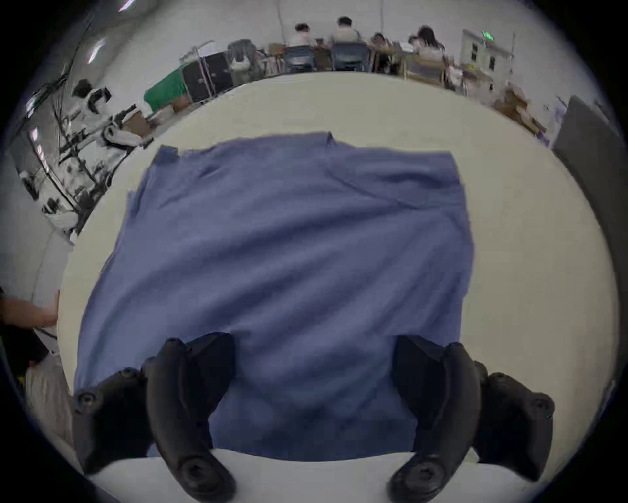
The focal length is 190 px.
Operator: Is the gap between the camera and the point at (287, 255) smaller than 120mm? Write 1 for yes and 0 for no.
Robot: 0
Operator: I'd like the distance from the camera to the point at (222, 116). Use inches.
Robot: Around 14.3in.
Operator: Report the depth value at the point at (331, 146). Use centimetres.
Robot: Around 23.2cm.
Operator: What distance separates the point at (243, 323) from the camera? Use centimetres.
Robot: Around 13.8cm.
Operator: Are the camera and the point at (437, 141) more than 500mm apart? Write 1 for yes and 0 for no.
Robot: 0
